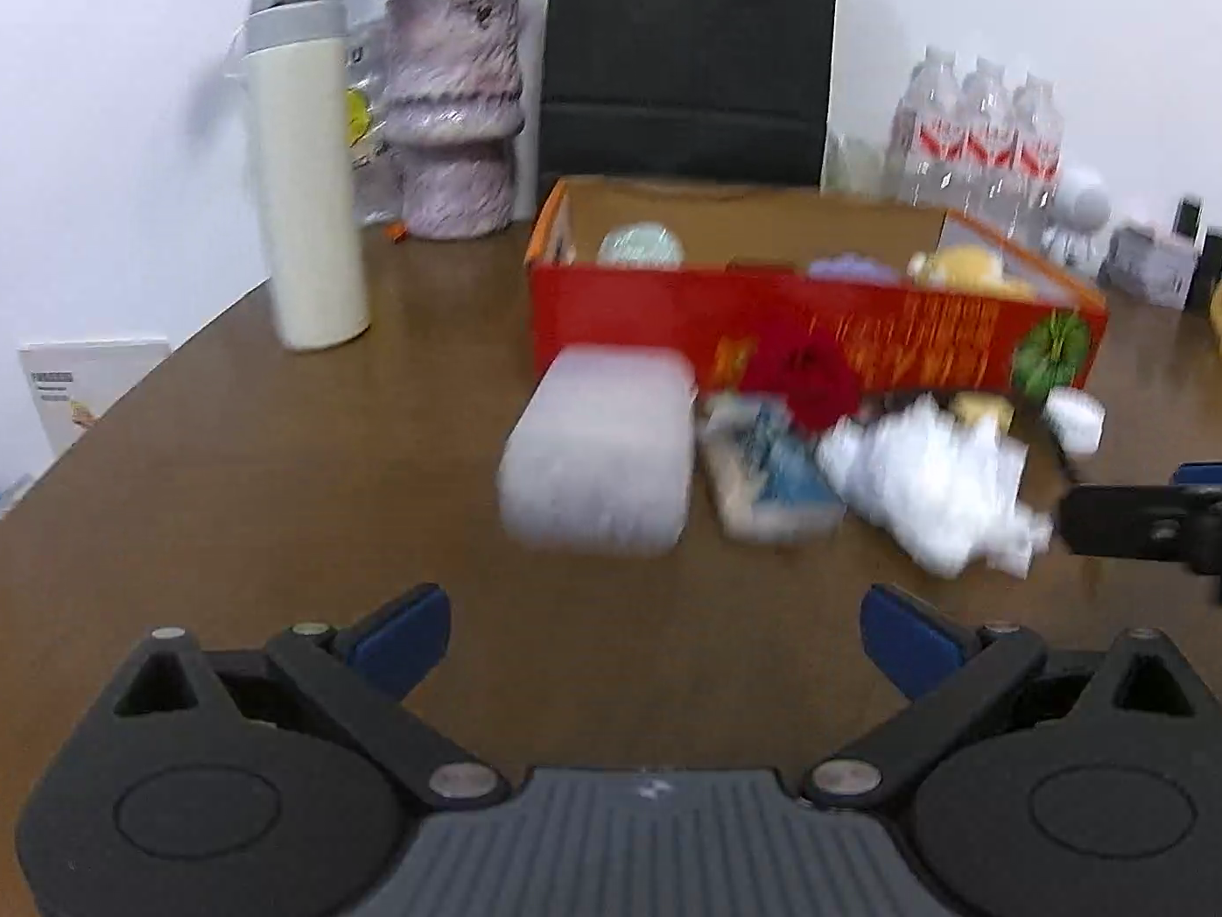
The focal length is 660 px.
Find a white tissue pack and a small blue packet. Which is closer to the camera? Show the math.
White tissue pack: at (605, 450), depth ≈ 21.9 cm
Small blue packet: at (769, 466), depth ≈ 24.9 cm
Comparison: 21.9 < 24.9
Closer to the camera: white tissue pack
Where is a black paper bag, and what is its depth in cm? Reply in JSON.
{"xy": [691, 42], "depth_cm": 48.7}
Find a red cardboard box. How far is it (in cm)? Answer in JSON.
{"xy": [843, 329], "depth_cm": 30.6}
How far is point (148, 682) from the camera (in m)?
0.07
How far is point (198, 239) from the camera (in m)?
0.65
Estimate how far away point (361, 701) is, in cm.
7.1
